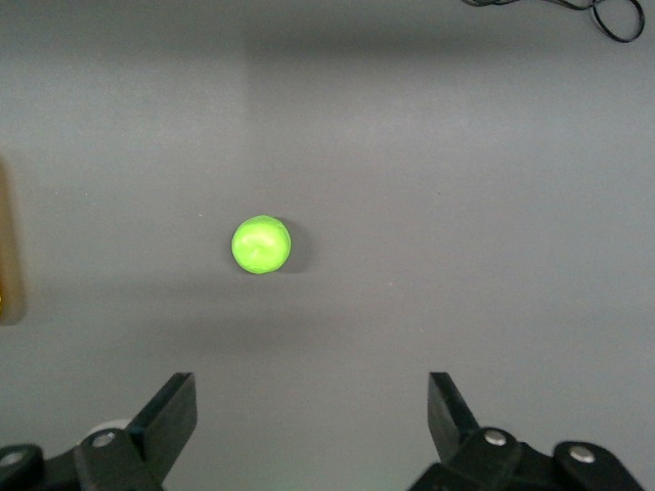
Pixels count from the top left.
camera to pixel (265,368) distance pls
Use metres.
0.612m
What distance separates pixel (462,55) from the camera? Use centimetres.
52.2cm
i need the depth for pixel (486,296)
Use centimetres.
58.6cm
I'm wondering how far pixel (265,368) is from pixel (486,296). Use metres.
0.353m
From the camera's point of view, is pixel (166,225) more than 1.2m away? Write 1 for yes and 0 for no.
0
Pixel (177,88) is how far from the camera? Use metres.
0.534m
